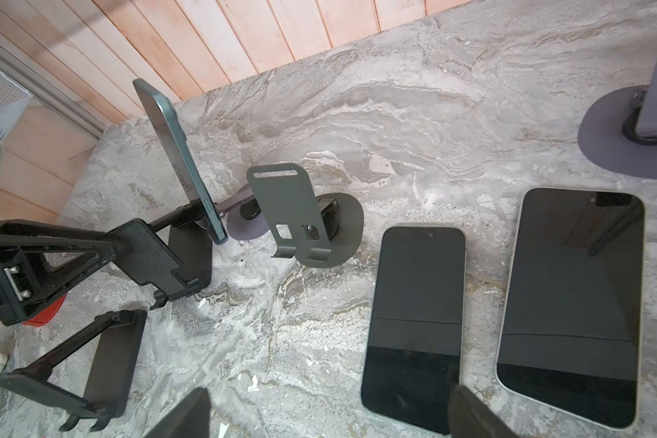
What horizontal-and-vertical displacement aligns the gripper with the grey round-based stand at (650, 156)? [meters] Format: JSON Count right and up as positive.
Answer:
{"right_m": 0.243, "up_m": 0.048}
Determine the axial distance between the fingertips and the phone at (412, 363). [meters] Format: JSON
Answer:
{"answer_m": 0.088}
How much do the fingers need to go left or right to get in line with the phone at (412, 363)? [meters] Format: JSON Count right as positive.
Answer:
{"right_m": 0.066}
